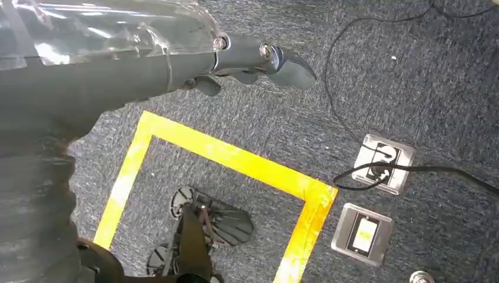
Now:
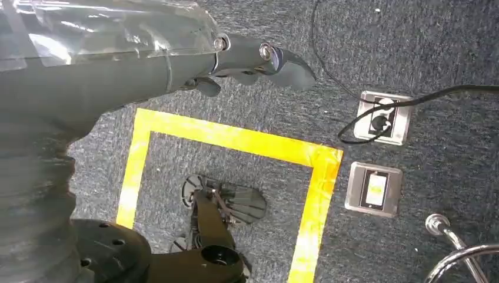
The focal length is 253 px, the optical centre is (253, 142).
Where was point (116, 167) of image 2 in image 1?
[112, 164]
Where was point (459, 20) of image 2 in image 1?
[472, 82]
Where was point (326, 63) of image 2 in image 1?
[335, 100]
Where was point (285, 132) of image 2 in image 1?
[284, 160]
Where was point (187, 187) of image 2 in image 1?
[177, 198]
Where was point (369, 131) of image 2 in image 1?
[367, 175]
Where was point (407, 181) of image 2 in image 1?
[397, 232]
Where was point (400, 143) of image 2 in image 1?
[396, 192]
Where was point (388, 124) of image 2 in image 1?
[386, 173]
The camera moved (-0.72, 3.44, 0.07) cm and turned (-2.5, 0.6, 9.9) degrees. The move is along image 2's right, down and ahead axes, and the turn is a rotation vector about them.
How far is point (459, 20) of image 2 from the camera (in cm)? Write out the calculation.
Match in image 1: (472, 82)
Lens distortion: small
With the camera's turn undone = (472, 82) rotated by (2.5, -0.6, -9.9) degrees = (456, 34)
Disparity in y = 34 − 20 = 14 px
Pixels from centre = 34 − 142 = -108 px
Depth = (focal length × move down − pixels from centre × move ahead) / disparity = (253 × 3.44 − (-108) × 0.07) / 14 = (870.32 − (-7.56)) / 14 = 877.88 / 14 = 62.7 cm
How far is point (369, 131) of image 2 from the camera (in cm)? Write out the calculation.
Match in image 1: (367, 175)
Lens distortion: small
With the camera's turn undone = (367, 175) rotated by (2.5, -0.6, -9.9) degrees = (366, 144)
Disparity in y = 144 − 131 = 13 px
Pixels from centre = 144 − 142 = 2 px
Depth = (focal length × move down − pixels from centre × move ahead) / disparity = (253 × 3.44 − 2 × 0.07) / 13 = (870.32 − 0.14) / 13 = 870.18 / 13 = 66.9 cm
